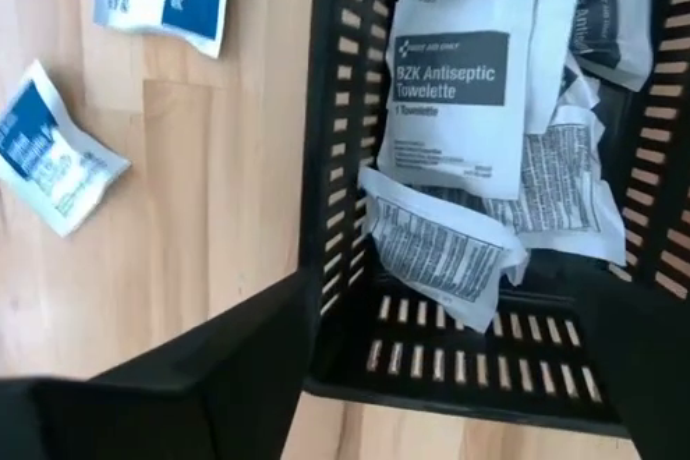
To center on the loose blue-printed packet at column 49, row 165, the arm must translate left.
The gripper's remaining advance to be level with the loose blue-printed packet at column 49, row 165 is 0.07 m.
